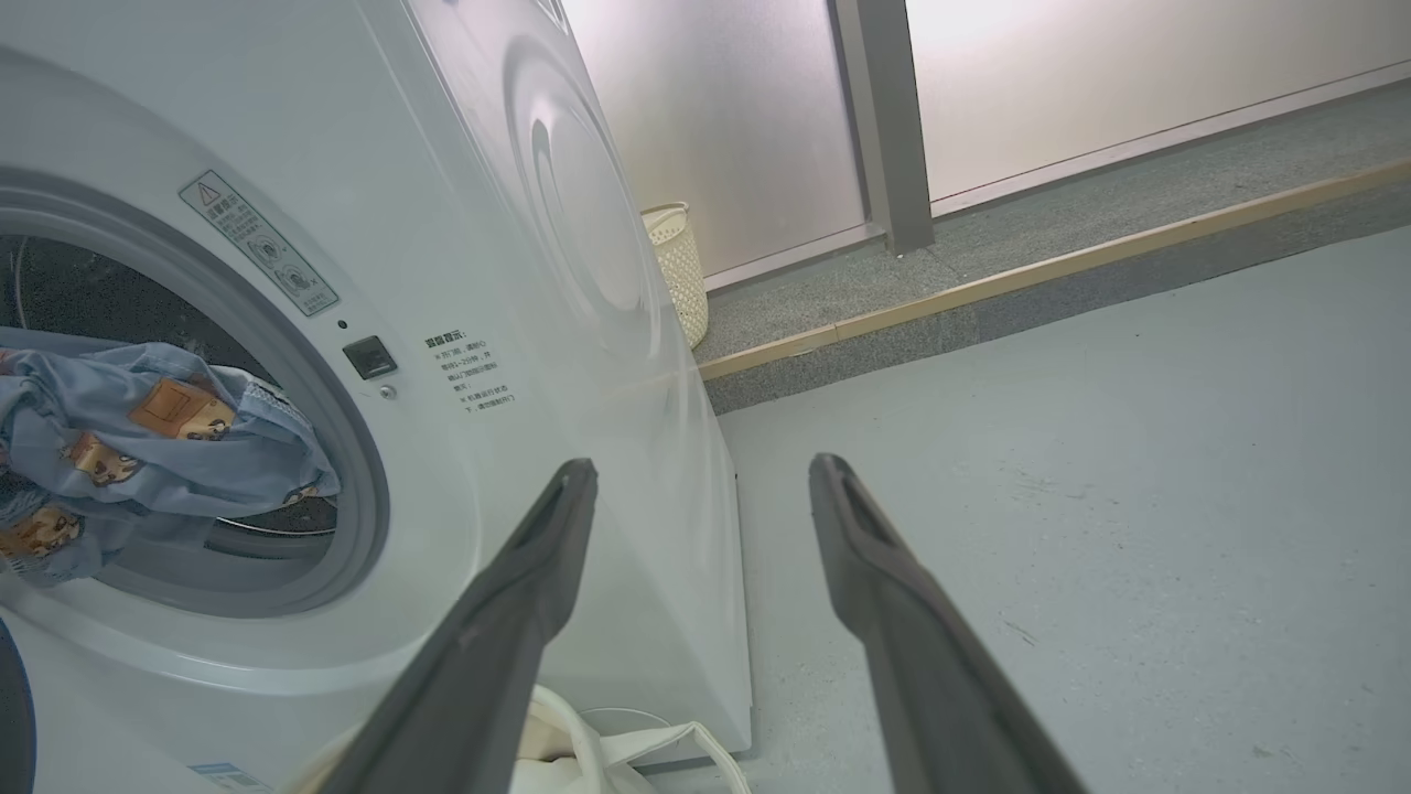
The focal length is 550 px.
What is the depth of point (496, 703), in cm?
6.7
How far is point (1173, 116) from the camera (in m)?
1.065
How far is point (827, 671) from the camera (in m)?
0.558
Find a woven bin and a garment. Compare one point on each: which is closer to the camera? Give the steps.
Woven bin: at (679, 264), depth ≈ 95.4 cm
Garment: at (142, 440), depth ≈ 29.1 cm
Comparison: 29.1 < 95.4
Answer: garment
